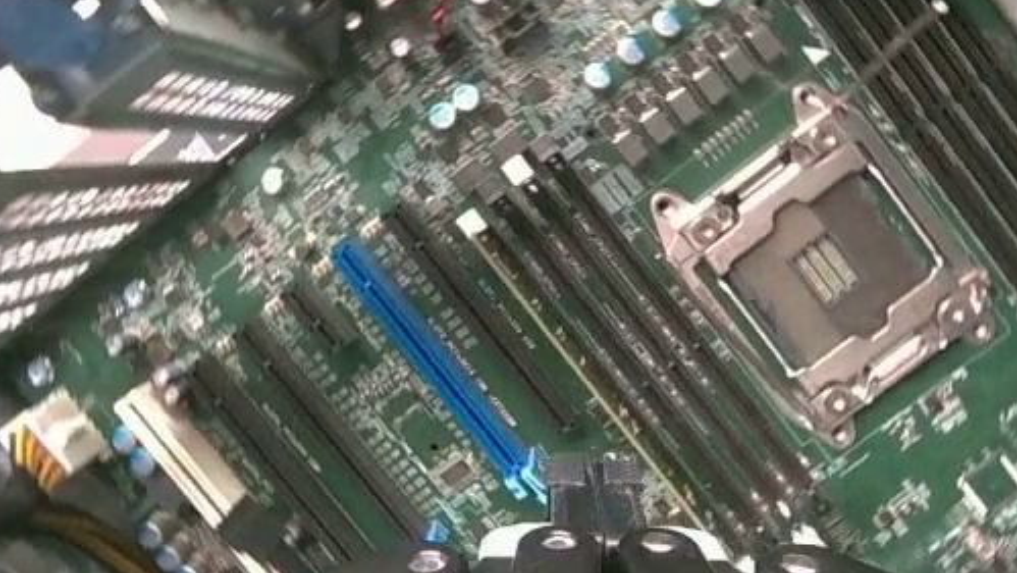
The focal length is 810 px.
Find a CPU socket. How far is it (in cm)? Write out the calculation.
Pixel: (820, 262)
Opposite edges: (747, 164), (907, 373)
Apparent size = sqrt((907 - 747)^2 + (373 - 164)^2) = 263 px
Actual size: about 8.5 cm
Distance = focal length * actual size / apparent size = 810 * 8.5 / 263 = 26.2 cm
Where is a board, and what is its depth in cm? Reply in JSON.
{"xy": [983, 482], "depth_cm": 26.3}
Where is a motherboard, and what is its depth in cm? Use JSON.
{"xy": [722, 202], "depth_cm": 25.3}
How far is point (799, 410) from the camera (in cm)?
25.5
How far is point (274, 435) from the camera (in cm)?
25.9
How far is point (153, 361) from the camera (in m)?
0.259
